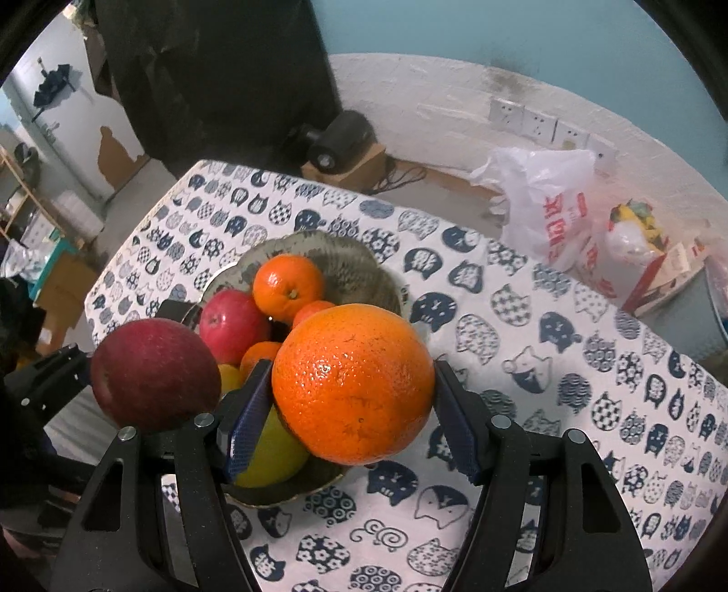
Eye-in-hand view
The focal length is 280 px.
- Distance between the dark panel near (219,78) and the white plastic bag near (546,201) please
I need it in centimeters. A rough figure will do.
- 78 cm
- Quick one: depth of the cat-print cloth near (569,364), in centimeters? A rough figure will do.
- 19 cm
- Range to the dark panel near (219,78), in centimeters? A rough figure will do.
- 45 cm
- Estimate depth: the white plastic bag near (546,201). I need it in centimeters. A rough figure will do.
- 46 cm
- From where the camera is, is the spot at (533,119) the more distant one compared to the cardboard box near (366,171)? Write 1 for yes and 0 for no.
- 0
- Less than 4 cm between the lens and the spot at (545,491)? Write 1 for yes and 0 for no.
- 0
